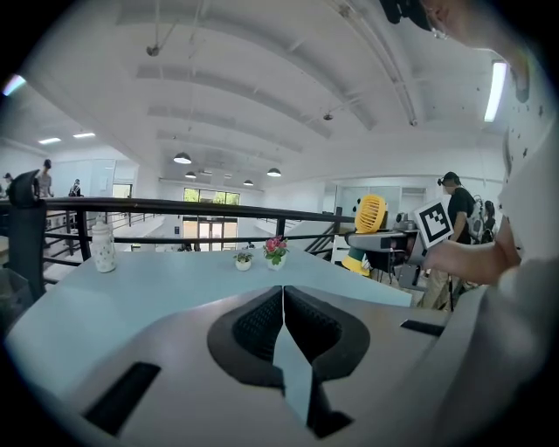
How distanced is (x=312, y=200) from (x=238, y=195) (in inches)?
159.97

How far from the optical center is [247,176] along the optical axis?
7197mm

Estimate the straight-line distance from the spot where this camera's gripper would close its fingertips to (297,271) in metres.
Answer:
0.500

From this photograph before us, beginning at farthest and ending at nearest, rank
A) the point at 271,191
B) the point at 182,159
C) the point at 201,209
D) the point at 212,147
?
the point at 271,191, the point at 212,147, the point at 182,159, the point at 201,209

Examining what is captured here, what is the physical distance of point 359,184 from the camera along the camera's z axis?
4.794 meters

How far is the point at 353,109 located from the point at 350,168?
1.664 meters

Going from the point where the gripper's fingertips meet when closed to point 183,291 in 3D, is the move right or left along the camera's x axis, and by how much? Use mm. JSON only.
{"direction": "left", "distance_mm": 305}

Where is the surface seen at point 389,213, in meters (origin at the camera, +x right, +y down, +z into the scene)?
(4.045, -0.344, 4.051)

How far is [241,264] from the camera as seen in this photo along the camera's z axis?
1.641 feet

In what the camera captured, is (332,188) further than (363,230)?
Yes

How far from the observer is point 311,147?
15.471 ft

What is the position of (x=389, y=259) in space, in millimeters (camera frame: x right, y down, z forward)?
(206, 70, 202)

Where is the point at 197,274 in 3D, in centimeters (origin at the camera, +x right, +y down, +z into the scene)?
(-31.3, 19.7, 43.3)

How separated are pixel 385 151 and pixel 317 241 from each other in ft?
10.016

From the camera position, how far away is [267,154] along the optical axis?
217.20 inches

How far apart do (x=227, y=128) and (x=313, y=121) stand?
103.81 inches

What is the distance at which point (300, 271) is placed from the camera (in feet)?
1.913

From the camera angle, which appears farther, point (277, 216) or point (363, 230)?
point (277, 216)

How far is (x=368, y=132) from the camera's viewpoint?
2950 mm

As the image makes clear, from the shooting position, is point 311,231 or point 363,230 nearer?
point 363,230

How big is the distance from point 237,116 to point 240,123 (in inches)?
13.96

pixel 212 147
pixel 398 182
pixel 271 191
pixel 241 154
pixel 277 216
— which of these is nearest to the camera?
pixel 277 216

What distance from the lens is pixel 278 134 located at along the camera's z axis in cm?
417.4

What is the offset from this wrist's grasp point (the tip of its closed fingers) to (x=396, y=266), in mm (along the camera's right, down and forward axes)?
(203, 27, 79)

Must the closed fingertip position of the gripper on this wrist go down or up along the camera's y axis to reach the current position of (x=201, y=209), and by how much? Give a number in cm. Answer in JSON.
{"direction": "up", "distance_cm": 12.9}

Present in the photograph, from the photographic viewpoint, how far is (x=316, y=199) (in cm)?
471.7

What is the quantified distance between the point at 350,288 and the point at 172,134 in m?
5.879
